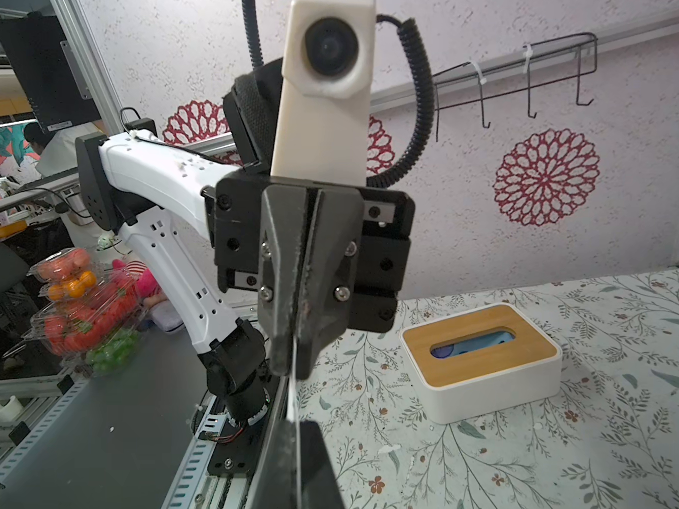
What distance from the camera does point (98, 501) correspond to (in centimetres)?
45.6

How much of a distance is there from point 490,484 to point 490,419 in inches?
3.27

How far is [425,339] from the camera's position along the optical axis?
1.748 ft

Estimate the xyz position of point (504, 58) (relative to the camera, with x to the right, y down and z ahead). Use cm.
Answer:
(25.7, -29.1, 57.3)

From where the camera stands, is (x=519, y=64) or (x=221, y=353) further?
(x=519, y=64)

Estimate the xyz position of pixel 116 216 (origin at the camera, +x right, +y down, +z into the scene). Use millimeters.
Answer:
(-284, -45, 398)

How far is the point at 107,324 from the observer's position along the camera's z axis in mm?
685

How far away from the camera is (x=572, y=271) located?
29.84 inches

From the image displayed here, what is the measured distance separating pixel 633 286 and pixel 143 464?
843mm

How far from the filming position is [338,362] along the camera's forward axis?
1.987 ft

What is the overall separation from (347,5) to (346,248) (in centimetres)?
8.3

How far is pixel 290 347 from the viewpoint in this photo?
113mm

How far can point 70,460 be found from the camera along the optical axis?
20.55 inches

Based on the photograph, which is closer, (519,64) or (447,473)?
(447,473)

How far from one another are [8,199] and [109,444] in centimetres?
45.4

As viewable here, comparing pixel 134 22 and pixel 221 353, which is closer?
pixel 221 353

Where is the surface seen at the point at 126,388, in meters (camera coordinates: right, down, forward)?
(-0.439, 0.256, 0.651)

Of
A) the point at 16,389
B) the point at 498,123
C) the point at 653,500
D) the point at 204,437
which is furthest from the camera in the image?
the point at 16,389

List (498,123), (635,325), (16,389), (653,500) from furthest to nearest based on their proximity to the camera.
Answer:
(16,389) > (498,123) > (635,325) > (653,500)

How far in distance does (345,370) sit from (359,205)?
481mm

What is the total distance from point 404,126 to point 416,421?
46.3 centimetres

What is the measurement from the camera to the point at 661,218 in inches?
27.74

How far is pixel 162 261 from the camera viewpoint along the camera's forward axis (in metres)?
0.42
